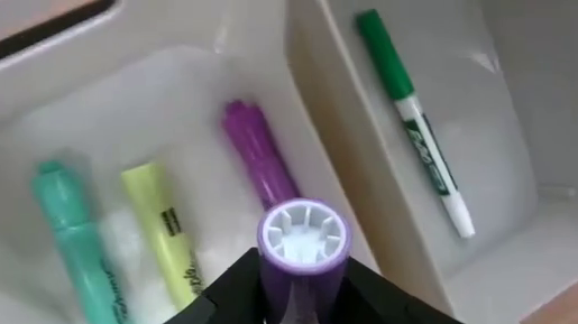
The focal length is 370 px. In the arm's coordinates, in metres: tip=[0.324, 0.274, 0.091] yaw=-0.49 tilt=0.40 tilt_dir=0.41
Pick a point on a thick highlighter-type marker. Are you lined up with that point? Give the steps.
Thick highlighter-type marker: at (303, 292)
Where the gripper would land: (250, 237)
Offset right in the image ~ -0.012 m (measured parallel to the ground, though from here the point appears right of the landing spot)
Offset up in the image ~ 0.003 m
Image right, in the arm's axes = (cos(yaw), sin(yaw)) = (cos(-0.49), sin(-0.49)) = (0.882, -0.471)
Image up, in the arm's axes = (-sin(yaw), cos(yaw)) = (0.471, 0.882)
Move = offset right * image right + offset up * image up = -0.012 * (0.882, -0.471) + 0.003 * (0.471, 0.882) = (-0.009, 0.008) m
New position = tip + move = (0.324, 0.274) + (-0.009, 0.008) = (0.315, 0.282) m
Distance to move = sqrt((-0.009)**2 + 0.008**2) = 0.012 m
Lined up (within 0.02 m)? 0.012 < 0.02, so yes
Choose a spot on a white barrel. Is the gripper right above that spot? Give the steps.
White barrel: at (415, 118)
Where the gripper would land: (250, 237)
Offset right in the image ~ 0.084 m
Offset up in the image ~ 0.061 m
Image right, in the arm's axes = (cos(yaw), sin(yaw)) = (cos(-0.49), sin(-0.49)) = (0.882, -0.471)
Image up, in the arm's axes = (-sin(yaw), cos(yaw)) = (0.471, 0.882)
Move = offset right * image right + offset up * image up = 0.084 * (0.882, -0.471) + 0.061 * (0.471, 0.882) = (0.103, 0.014) m
New position = tip + move = (0.324, 0.274) + (0.103, 0.014) = (0.427, 0.288) m
Distance to move = sqrt(0.103**2 + 0.014**2) = 0.104 m
Lined up (within 0.02 m)? 0.104 >= 0.02, so no
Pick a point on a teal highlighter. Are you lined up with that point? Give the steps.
Teal highlighter: at (80, 252)
Where the gripper would land: (250, 237)
Offset right in the image ~ -0.076 m
Offset up in the image ~ -0.003 m
Image right, in the arm's axes = (cos(yaw), sin(yaw)) = (cos(-0.49), sin(-0.49)) = (0.882, -0.471)
Image up, in the arm's axes = (-sin(yaw), cos(yaw)) = (0.471, 0.882)
Move = offset right * image right + offset up * image up = -0.076 * (0.882, -0.471) + (-0.003) * (0.471, 0.882) = (-0.068, 0.033) m
New position = tip + move = (0.324, 0.274) + (-0.068, 0.033) = (0.256, 0.307) m
Distance to move = sqrt((-0.068)**2 + 0.033**2) = 0.076 m
Lined up (within 0.02 m)? 0.076 >= 0.02, so no
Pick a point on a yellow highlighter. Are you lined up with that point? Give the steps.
Yellow highlighter: at (161, 230)
Where the gripper would land: (250, 237)
Offset right in the image ~ -0.043 m
Offset up in the image ~ 0.006 m
Image right, in the arm's axes = (cos(yaw), sin(yaw)) = (cos(-0.49), sin(-0.49)) = (0.882, -0.471)
Image up, in the arm's axes = (-sin(yaw), cos(yaw)) = (0.471, 0.882)
Move = offset right * image right + offset up * image up = -0.043 * (0.882, -0.471) + 0.006 * (0.471, 0.882) = (-0.035, 0.026) m
New position = tip + move = (0.324, 0.274) + (-0.035, 0.026) = (0.289, 0.300) m
Distance to move = sqrt((-0.035)**2 + 0.026**2) = 0.044 m
Lined up (within 0.02 m)? 0.044 >= 0.02, so no
